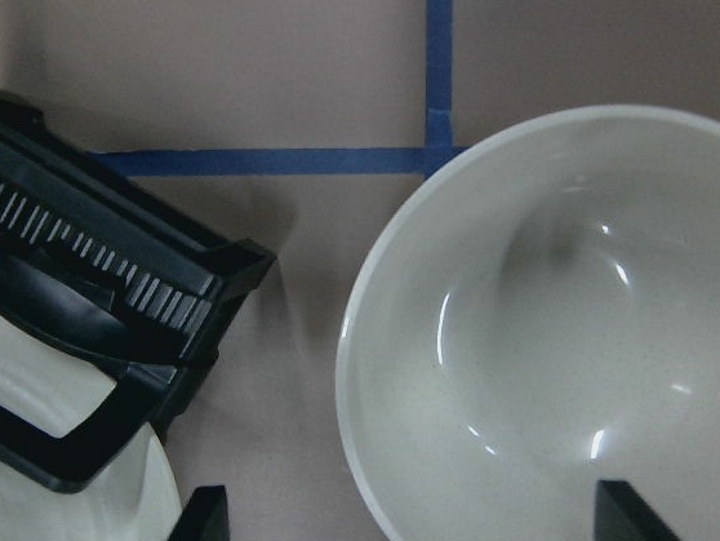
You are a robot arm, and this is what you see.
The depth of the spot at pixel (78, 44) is 22.9 cm.
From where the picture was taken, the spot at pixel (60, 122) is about 23.2 cm away.
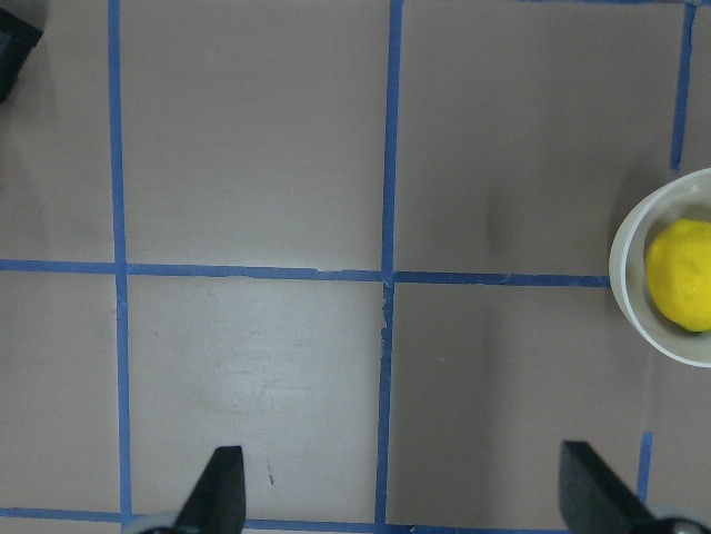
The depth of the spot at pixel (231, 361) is 47.1 cm.
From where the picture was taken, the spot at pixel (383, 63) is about 43.8 cm away.
